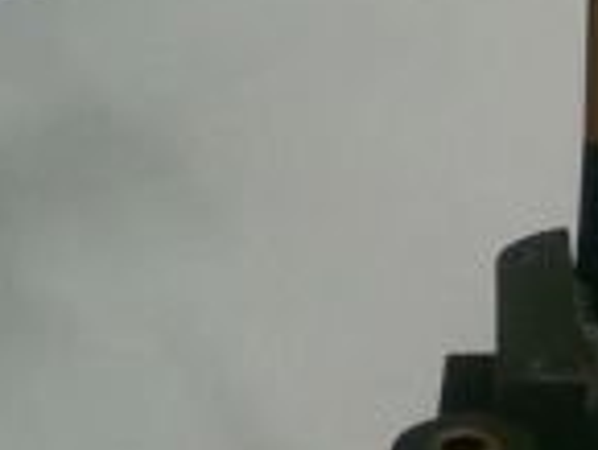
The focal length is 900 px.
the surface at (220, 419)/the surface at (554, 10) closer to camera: the surface at (220, 419)
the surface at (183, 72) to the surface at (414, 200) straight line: 6 inches
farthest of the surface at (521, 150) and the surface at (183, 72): the surface at (183, 72)
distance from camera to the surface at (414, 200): 13 inches
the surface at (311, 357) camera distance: 11 inches
